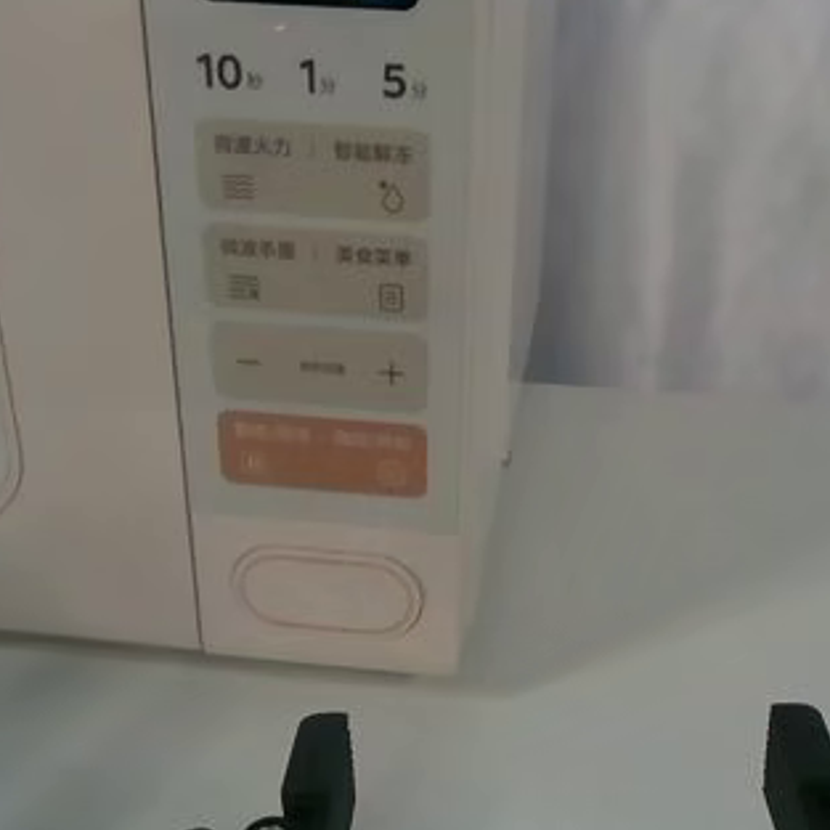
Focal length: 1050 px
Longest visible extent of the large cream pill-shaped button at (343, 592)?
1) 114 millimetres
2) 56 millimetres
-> 2)
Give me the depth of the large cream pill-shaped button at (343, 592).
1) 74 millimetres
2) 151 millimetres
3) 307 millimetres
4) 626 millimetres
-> 3)
